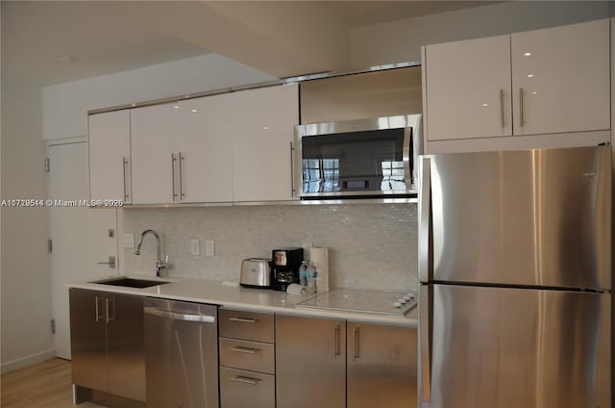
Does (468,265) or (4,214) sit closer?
(468,265)

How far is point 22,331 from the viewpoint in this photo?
4500mm

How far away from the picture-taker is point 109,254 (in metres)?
4.39

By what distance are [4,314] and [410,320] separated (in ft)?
12.7

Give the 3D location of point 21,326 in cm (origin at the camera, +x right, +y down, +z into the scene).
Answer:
(-273, 117, 449)

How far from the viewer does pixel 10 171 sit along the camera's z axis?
4438 mm

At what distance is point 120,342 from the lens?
3.35m

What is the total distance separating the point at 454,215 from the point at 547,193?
1.21 ft

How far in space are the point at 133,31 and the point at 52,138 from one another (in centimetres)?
205

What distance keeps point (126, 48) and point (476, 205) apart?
2.89 metres

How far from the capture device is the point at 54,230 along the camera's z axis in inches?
187

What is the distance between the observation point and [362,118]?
9.00 ft

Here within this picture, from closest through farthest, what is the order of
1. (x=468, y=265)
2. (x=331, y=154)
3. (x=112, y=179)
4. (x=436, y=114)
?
(x=468, y=265) → (x=436, y=114) → (x=331, y=154) → (x=112, y=179)

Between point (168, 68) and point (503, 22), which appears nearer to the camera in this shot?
point (503, 22)

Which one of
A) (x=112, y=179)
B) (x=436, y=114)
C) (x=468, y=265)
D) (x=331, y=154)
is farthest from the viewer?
(x=112, y=179)

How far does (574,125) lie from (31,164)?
15.3 ft

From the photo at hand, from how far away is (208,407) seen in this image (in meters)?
2.91

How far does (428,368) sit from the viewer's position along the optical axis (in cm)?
207

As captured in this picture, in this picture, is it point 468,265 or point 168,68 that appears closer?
point 468,265

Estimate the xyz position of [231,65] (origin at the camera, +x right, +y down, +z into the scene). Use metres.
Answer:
(-0.59, -1.07, 3.65)

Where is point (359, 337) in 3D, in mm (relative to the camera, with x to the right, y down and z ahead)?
(271, 689, 2436)

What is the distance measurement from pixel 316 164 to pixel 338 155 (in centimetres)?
15

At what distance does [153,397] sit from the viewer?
10.4 ft
